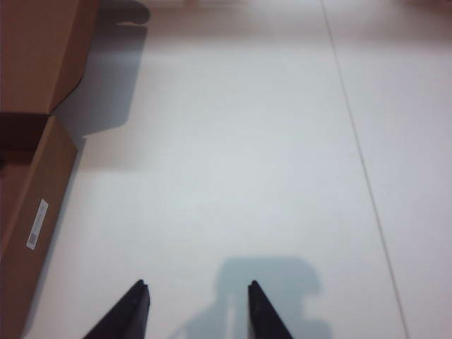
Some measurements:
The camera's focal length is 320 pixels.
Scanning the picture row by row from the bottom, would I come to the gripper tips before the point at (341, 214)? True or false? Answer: true
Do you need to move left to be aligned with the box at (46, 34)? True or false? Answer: true
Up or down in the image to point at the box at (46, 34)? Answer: up
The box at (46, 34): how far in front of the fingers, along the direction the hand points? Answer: 11.8 in
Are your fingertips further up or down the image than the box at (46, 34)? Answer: down
